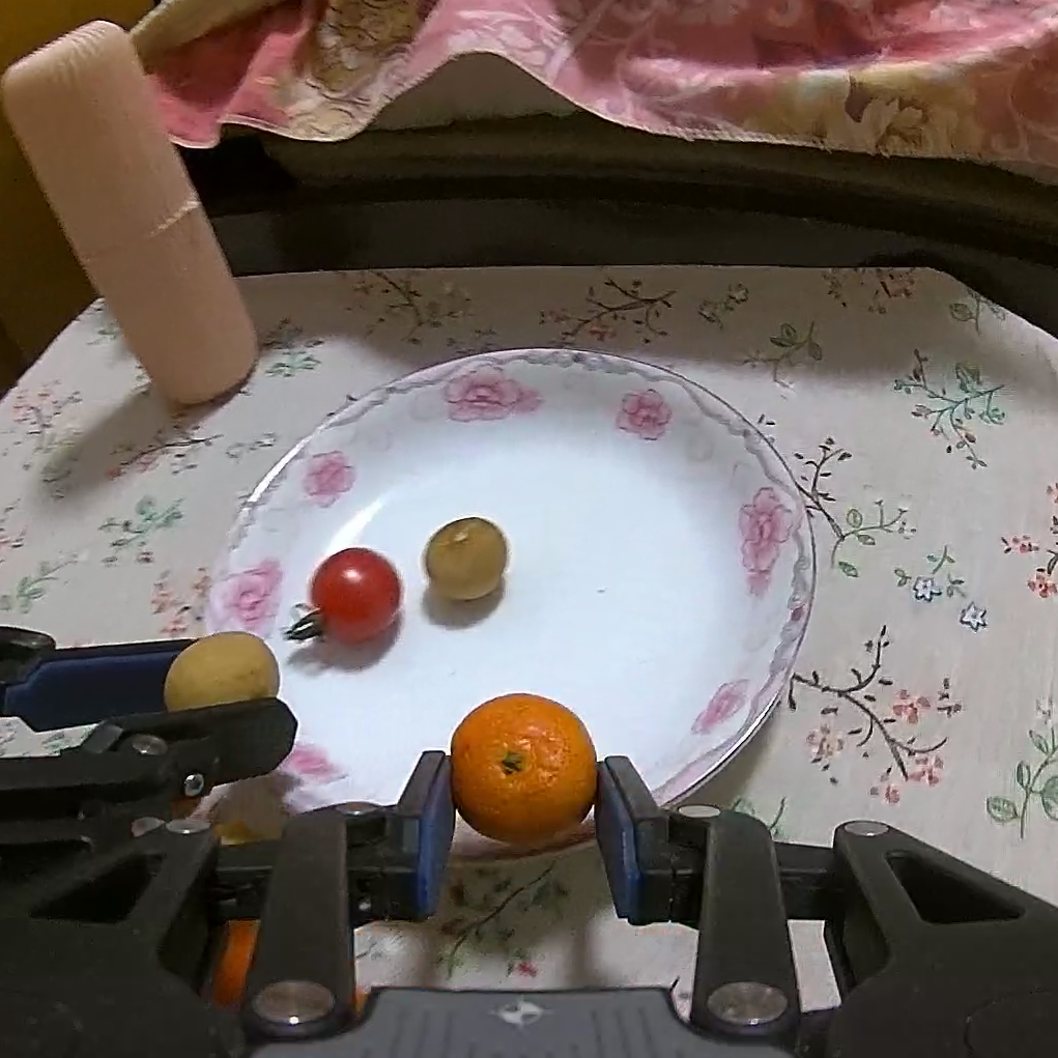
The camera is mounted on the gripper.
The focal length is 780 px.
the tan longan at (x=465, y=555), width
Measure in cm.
Roughly 2.5 centimeters.
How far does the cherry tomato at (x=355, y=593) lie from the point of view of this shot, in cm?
Estimated at 22.1 centimeters.
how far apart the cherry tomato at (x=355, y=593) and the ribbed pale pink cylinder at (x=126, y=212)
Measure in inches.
About 7.4 inches.
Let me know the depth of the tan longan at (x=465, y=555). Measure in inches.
I'd estimate 8.8 inches.
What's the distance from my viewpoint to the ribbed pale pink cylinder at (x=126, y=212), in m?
That's 0.251 meters.
